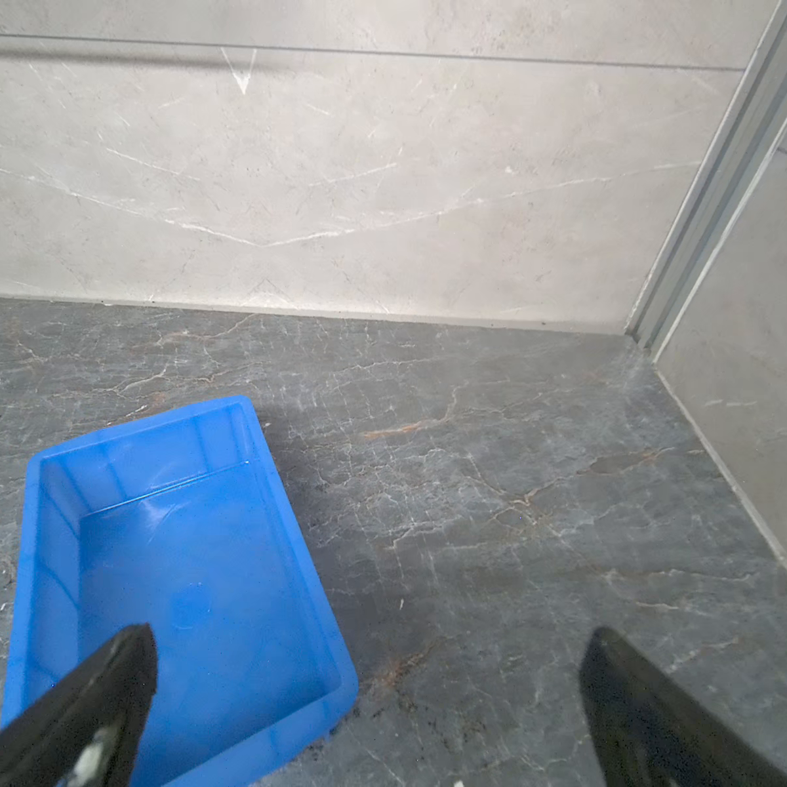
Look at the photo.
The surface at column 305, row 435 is 0.0 centimeters above the floor.
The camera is 26.9 centimeters above the floor.
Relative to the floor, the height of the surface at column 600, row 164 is 15.0 centimeters.
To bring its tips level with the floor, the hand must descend 16.9 centimeters.
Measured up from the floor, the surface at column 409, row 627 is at 0.0 centimeters.
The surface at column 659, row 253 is 7.3 centimeters above the floor.
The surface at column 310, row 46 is 22.2 centimeters above the floor.
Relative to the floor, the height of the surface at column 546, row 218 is 10.0 centimeters.
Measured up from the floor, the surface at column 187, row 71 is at 20.2 centimeters.
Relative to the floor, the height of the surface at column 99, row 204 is 8.9 centimeters.
